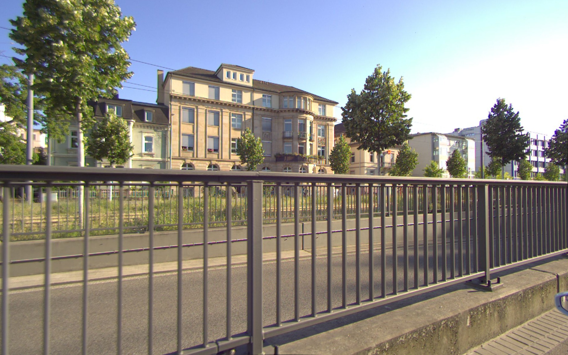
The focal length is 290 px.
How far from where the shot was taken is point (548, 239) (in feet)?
12.4

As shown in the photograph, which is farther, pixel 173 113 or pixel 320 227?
pixel 173 113

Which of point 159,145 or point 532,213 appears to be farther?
point 159,145

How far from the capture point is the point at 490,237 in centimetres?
304

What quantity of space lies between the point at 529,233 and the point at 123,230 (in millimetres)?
7174

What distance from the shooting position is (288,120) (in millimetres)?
47270

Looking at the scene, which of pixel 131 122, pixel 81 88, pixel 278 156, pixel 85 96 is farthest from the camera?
pixel 278 156

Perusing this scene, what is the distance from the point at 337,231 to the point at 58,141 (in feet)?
123

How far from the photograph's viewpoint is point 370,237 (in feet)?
30.3

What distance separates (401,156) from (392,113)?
24.4 metres

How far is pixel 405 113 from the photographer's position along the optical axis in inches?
466

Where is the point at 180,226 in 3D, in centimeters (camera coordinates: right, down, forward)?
(-265, 112, 731)

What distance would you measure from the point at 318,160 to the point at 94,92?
45.5m

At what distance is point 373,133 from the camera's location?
11.5 metres

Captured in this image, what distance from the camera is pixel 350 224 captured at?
878 centimetres

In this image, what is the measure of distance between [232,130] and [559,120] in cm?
3616

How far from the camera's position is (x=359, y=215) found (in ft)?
30.3

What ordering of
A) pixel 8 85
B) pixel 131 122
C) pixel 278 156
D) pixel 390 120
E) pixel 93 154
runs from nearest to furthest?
pixel 390 120
pixel 93 154
pixel 8 85
pixel 131 122
pixel 278 156

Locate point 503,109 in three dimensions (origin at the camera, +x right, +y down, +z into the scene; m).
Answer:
(12.23, -3.78, 16.38)

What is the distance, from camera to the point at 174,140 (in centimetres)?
3958

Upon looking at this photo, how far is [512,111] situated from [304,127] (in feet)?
108

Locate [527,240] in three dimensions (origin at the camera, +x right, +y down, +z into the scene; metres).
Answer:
(2.81, 0.68, 3.40)

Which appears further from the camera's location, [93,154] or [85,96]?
[93,154]
